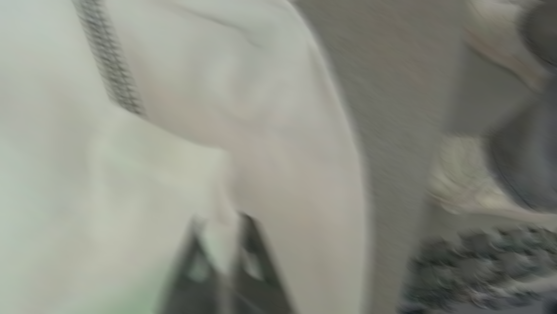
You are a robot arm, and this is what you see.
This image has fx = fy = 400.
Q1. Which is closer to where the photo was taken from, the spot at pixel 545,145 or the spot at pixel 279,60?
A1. The nearer one is the spot at pixel 279,60.

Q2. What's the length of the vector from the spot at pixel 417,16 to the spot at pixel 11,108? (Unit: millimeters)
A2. I'd say 219 mm.

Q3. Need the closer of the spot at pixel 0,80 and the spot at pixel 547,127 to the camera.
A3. The spot at pixel 0,80, by the look of it.

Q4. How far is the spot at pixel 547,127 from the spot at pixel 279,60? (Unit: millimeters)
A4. Just about 598 mm.

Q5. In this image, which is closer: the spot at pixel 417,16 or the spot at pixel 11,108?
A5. Looks like the spot at pixel 11,108.

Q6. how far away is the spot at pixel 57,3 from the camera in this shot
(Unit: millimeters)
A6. The camera is 180 mm from the spot at pixel 57,3.

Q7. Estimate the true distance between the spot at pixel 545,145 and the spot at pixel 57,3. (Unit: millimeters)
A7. I'd say 686 mm.

